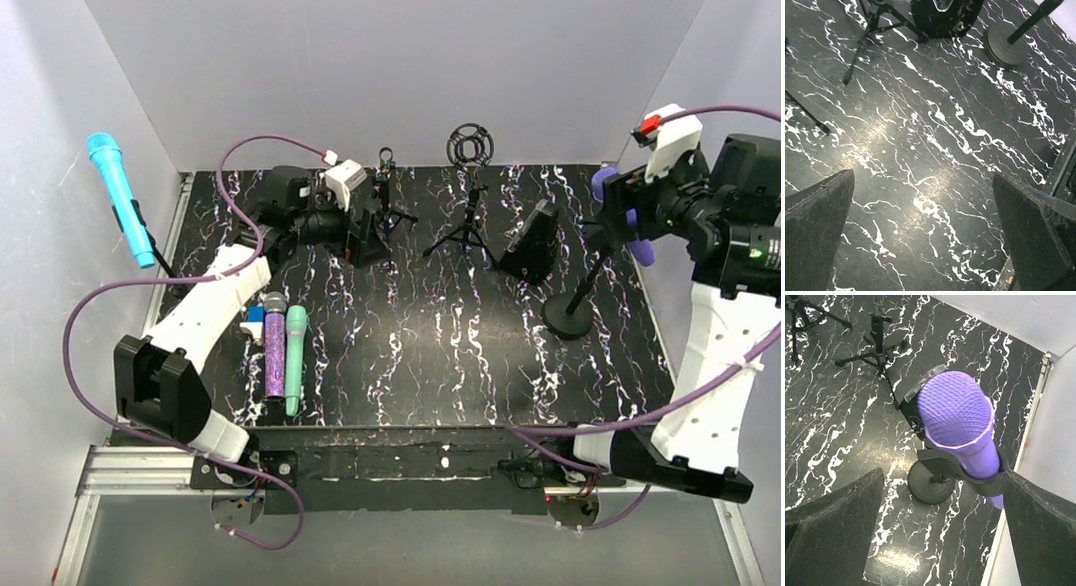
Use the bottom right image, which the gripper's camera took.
Question: Relative to the hand, does the purple microphone at pixel [959, 416] fall on the left or right?
Answer: right

